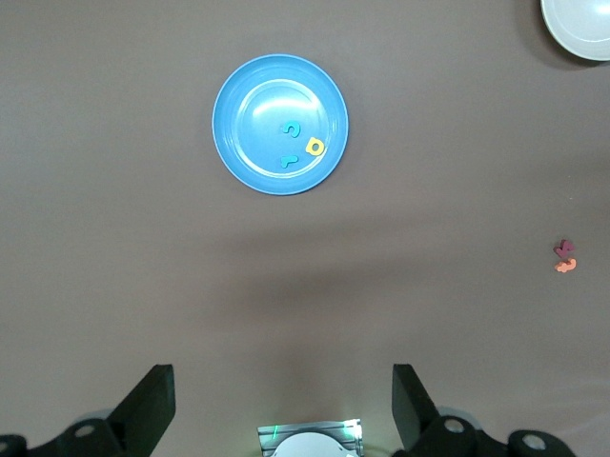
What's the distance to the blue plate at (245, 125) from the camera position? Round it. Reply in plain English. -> That's 55 centimetres.
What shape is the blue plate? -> The blue plate is round.
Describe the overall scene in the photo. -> A plain greyish-brown surface is seen from above, with a plate holding a few small colourful pieces and part of a pale dish in the top right corner. Two more small pieces lie on the surface at the right. Dark gripper parts reach in from the bottom corners, with a white rounded object and a shiny greenish item between them at the bottom edge.
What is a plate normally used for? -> Serving or holding food
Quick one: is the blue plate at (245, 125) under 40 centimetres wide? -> Yes.
